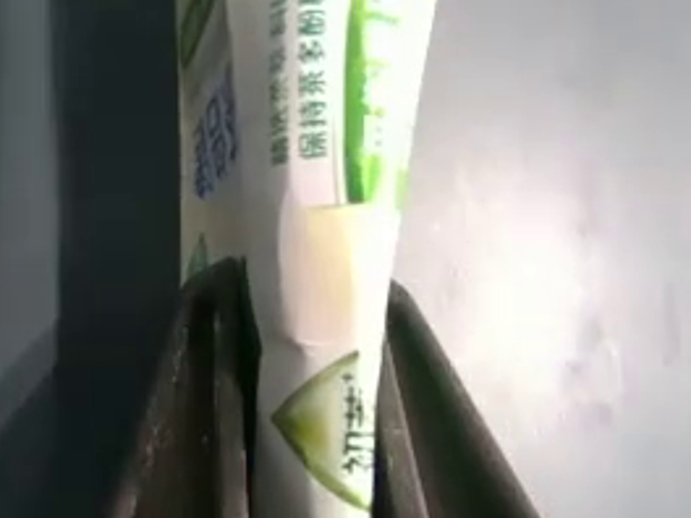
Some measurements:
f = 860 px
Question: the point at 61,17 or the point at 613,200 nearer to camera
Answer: The point at 61,17.

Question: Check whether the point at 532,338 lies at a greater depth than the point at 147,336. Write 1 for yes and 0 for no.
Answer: 1

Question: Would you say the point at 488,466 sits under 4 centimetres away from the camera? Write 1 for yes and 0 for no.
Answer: 0

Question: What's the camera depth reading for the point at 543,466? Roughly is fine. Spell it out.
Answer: Sixteen centimetres.

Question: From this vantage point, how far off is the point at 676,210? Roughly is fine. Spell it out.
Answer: Seventeen centimetres.

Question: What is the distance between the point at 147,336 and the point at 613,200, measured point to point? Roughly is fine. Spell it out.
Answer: Nine centimetres.

